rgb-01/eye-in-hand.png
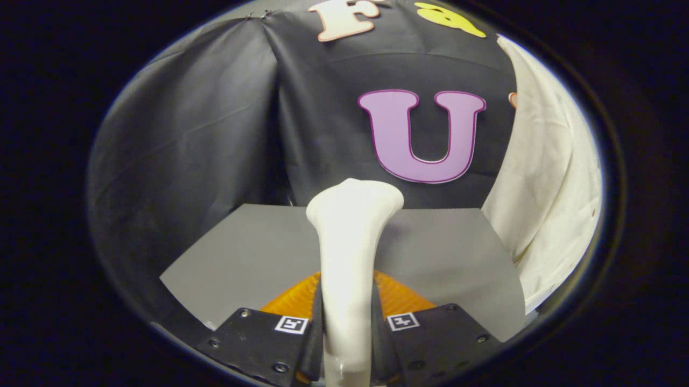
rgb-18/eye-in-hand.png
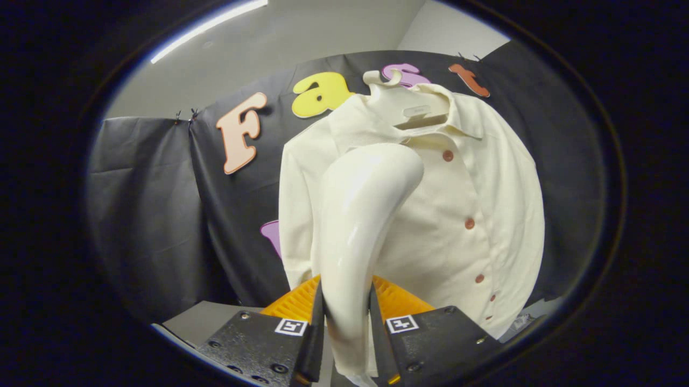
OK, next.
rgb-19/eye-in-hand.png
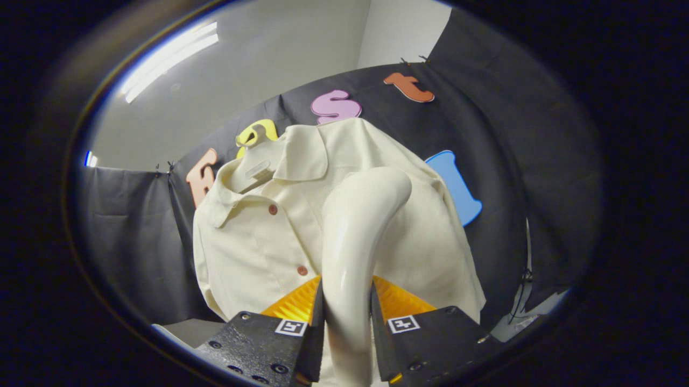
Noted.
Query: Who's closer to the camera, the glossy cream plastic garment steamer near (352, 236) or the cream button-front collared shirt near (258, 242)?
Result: The glossy cream plastic garment steamer.
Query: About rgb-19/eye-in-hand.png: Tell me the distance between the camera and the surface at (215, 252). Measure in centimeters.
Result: 21.9 centimetres.
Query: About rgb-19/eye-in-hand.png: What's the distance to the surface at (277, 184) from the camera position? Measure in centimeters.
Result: 22.3 centimetres.
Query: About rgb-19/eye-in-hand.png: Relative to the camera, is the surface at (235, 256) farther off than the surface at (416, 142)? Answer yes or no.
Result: No.
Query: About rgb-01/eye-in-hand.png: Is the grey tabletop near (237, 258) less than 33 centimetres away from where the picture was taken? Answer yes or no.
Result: Yes.
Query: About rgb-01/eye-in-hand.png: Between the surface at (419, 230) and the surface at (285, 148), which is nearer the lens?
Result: The surface at (419, 230).
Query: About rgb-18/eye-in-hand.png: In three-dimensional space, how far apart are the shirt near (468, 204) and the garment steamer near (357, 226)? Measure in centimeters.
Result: 16.4 centimetres.
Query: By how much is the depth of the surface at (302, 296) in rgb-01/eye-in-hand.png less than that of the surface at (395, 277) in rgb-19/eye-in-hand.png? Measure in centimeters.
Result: 8.8 centimetres.
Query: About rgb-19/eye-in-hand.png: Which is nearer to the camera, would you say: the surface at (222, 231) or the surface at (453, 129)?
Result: The surface at (222, 231).
